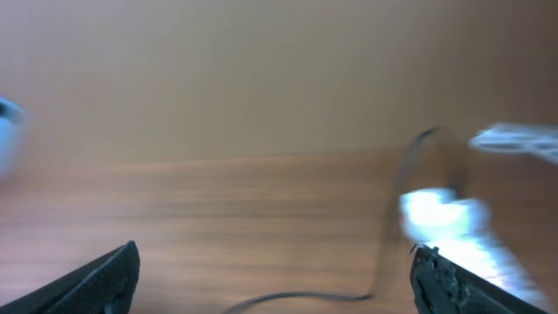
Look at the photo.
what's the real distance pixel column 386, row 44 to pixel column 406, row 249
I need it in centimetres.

37.7

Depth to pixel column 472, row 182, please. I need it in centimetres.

46.2

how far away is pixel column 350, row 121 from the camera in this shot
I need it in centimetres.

60.4

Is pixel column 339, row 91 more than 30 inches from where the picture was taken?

No.

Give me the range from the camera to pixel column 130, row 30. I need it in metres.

0.578

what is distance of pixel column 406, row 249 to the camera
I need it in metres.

0.348

